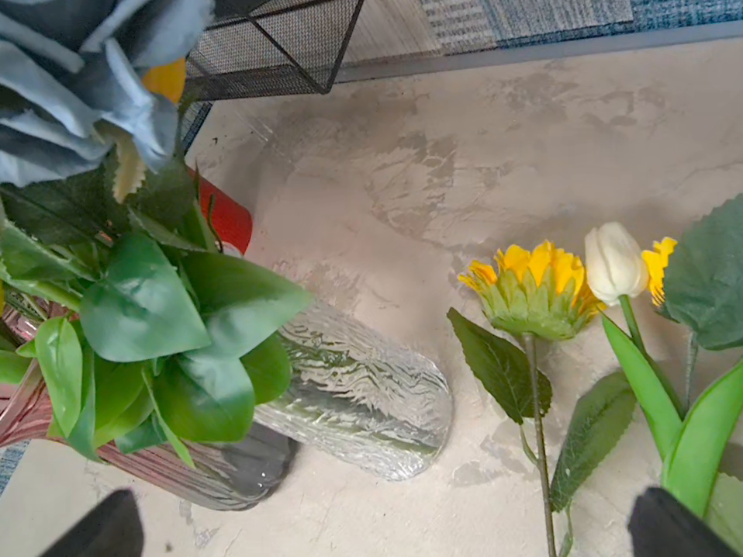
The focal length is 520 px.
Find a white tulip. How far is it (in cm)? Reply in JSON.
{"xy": [614, 254], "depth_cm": 30.1}
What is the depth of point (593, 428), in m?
0.285
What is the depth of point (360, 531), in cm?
36.8
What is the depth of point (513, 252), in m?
0.320
